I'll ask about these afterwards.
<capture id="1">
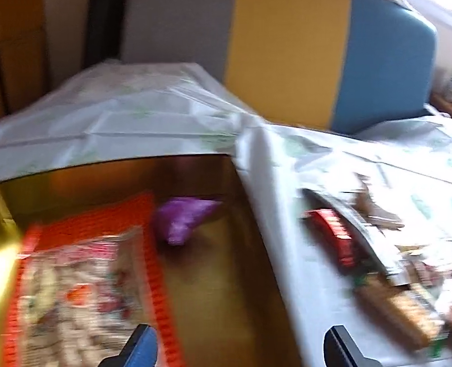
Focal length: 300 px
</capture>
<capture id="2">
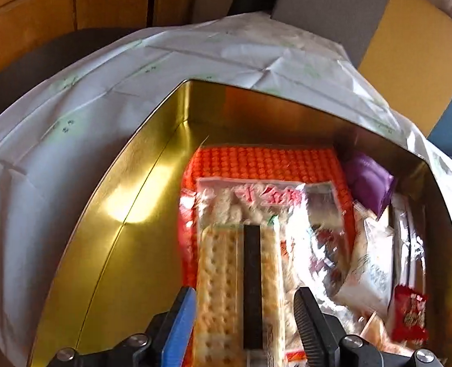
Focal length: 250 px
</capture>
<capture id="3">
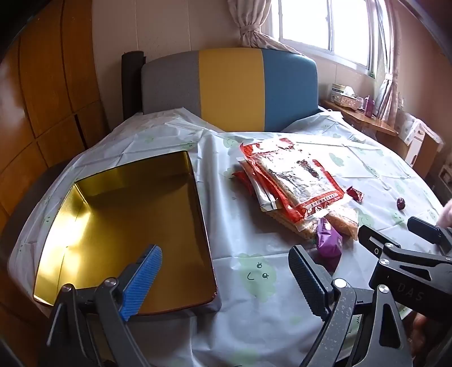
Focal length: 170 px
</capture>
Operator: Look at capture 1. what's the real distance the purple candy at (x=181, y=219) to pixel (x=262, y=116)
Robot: 0.818m
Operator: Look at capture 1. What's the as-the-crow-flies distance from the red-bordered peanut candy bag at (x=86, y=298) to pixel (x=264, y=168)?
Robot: 0.245m
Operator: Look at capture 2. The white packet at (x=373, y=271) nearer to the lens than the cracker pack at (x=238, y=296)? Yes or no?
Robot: no
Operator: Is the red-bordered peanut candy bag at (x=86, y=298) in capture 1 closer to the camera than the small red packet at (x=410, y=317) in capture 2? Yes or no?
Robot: no
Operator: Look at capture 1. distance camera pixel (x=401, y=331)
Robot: 0.205m
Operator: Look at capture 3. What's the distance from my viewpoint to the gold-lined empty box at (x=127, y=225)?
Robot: 0.253m
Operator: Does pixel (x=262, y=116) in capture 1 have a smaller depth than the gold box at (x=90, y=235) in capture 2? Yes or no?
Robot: no
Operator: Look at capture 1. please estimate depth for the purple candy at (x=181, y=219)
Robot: 0.238m
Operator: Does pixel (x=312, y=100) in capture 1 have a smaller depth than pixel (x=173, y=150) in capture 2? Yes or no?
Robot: no
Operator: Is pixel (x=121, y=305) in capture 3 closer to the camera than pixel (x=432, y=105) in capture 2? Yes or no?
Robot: yes
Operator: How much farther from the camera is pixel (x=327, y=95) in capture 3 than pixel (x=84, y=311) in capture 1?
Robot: 0.894m
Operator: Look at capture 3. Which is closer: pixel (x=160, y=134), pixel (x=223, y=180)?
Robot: pixel (x=223, y=180)
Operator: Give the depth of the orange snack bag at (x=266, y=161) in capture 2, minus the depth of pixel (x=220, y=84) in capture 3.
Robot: -0.612m
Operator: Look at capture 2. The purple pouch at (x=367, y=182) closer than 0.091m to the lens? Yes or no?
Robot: no
